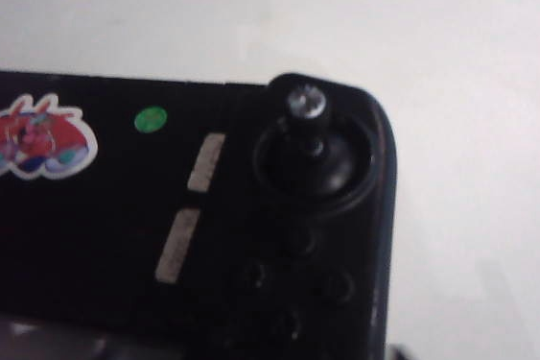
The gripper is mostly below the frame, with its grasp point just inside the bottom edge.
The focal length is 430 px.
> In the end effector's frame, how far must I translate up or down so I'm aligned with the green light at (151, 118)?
The up/down move of the end effector in its own frame that lines it up with the green light at (151, 118) is 3.0 centimetres up.
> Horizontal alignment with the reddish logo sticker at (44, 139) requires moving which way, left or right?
Left!
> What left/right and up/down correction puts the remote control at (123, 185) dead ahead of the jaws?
Just 3.8 centimetres to the left and 1.9 centimetres up.
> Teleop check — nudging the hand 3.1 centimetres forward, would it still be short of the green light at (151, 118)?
yes
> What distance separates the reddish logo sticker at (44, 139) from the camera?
Approximately 12.9 centimetres.
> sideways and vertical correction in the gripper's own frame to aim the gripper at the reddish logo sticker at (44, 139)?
To center the reddish logo sticker at (44, 139) on the tool axis, the gripper moves 6.6 centimetres to the left and 2.4 centimetres up.
